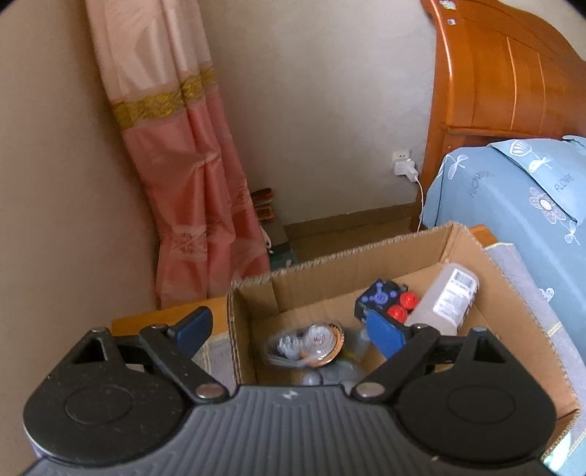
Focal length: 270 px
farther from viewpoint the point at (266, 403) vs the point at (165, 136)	The point at (165, 136).
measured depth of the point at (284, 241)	93.9 centimetres.
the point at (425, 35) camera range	62.7 centimetres.
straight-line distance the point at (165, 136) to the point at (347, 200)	77.7 centimetres.
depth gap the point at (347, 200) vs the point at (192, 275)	48.6 centimetres.
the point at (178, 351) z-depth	7.8 centimetres.
